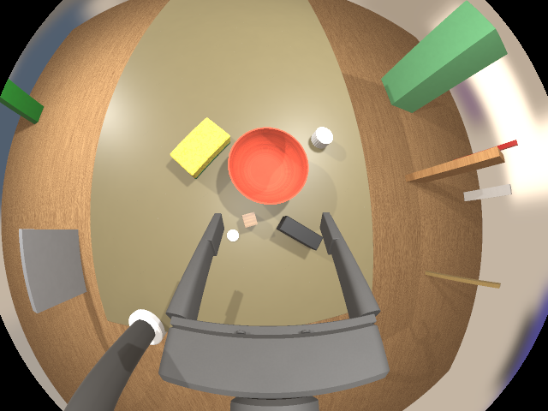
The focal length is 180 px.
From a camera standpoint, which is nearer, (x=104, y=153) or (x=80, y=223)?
(x=104, y=153)

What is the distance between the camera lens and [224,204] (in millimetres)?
349

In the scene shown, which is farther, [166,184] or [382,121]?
[382,121]

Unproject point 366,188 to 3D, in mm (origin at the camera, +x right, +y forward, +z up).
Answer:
(226, 411, 41)

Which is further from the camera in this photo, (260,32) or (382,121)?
(382,121)

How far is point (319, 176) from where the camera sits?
39.0 cm

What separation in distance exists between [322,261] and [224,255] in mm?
204

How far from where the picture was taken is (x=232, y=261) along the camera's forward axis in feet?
1.118

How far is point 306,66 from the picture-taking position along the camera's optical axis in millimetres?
421

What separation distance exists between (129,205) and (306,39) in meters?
0.719

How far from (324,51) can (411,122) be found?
1.972 metres

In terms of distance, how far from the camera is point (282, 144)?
35.5 centimetres

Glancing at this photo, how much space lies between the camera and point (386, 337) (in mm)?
1317

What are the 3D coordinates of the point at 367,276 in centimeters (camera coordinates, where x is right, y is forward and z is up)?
(23.3, 39.2, -17.5)

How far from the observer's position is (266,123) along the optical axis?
38.0cm

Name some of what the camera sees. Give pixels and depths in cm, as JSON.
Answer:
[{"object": "block", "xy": [249, 219], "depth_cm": 33.1}, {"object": "sponge", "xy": [200, 147], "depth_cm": 31.7}, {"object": "coin", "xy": [233, 235], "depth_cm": 34.4}, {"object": "bowl", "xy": [268, 165], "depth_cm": 36.7}, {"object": "cap", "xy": [322, 137], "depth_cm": 36.9}]

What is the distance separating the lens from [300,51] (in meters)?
0.426

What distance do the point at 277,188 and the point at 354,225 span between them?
0.200 metres
